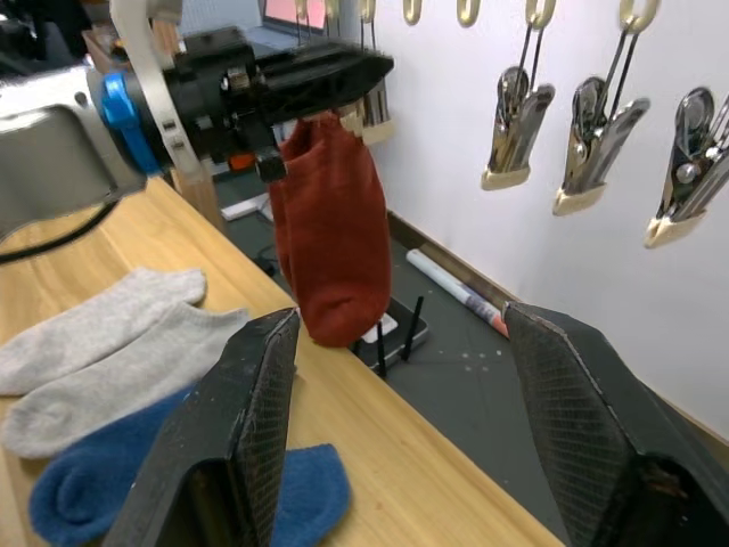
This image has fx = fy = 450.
Question: Tell me how far into the scene the spot at x=269, y=352 sits, measured from the camera. Tell me briefly.
Answer: About 0.076 meters.

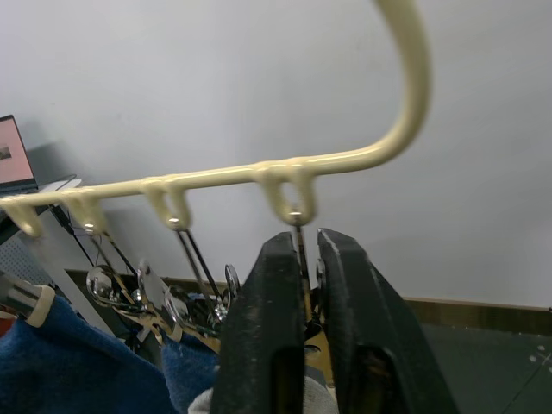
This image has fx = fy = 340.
Question: Tell me how far into the scene the spot at x=334, y=272 sits, measured from the camera. Tell me briefly.
Answer: About 0.077 meters.

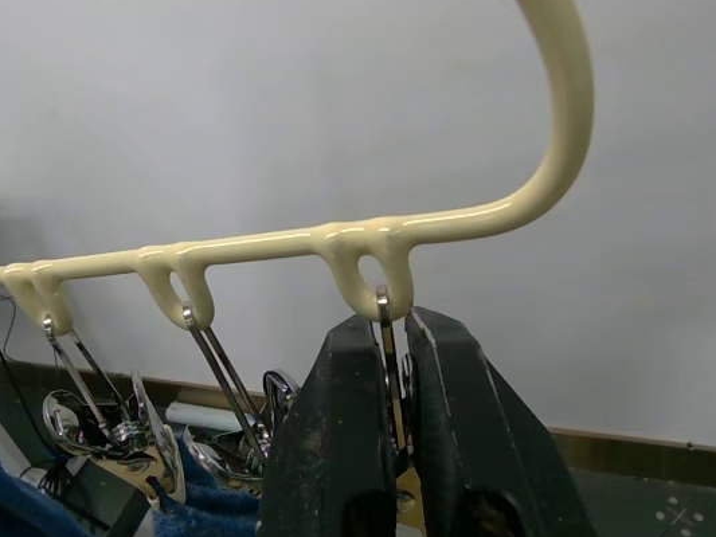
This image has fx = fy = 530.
Question: Tell me how far into the scene the spot at x=414, y=372 sits, measured from the camera. Tell me briefly.
Answer: About 0.084 meters.

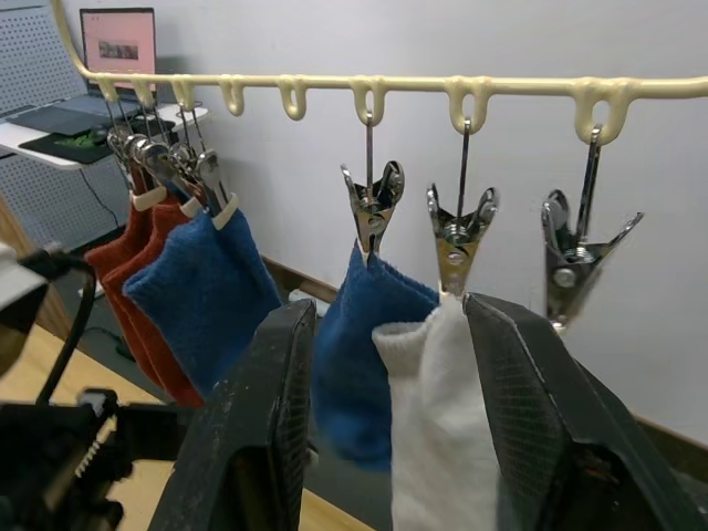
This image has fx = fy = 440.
Question: Tell me how far into the scene the spot at x=162, y=252 sits, measured from the camera. Tell me briefly.
Answer: About 0.272 meters.

